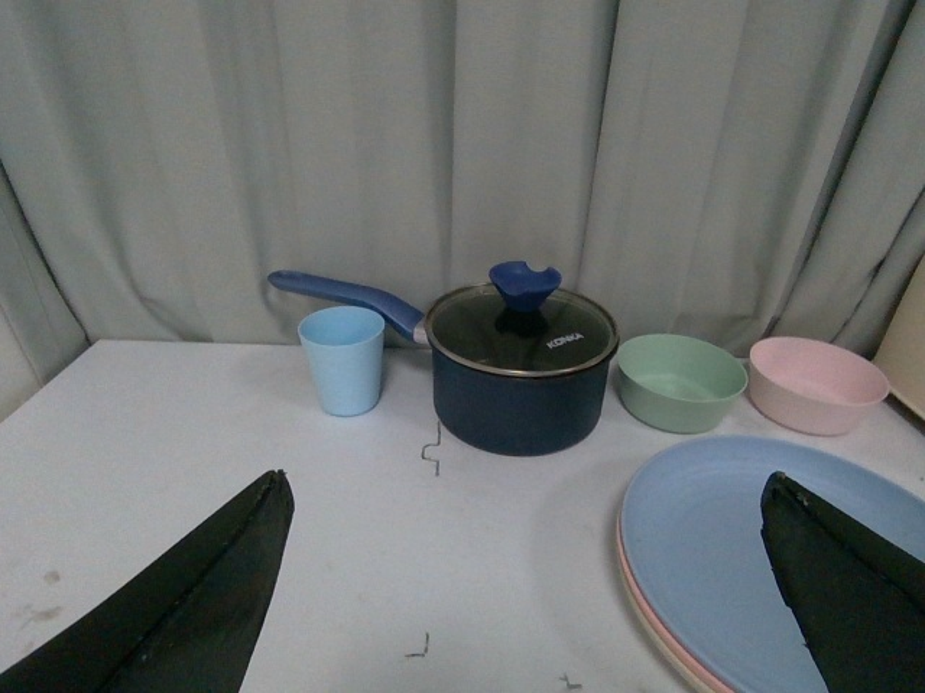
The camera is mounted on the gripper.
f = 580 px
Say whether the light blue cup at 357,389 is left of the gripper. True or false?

True

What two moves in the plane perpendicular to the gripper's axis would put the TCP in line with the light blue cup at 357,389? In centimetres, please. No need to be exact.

Left 10 cm and down 22 cm

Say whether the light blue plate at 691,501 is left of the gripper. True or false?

False

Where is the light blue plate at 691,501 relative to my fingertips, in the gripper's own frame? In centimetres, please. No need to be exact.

Right 17 cm, down 25 cm and forward 25 cm

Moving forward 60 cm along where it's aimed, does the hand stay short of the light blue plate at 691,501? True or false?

False

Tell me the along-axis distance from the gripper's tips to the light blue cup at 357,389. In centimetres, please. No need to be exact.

36 cm

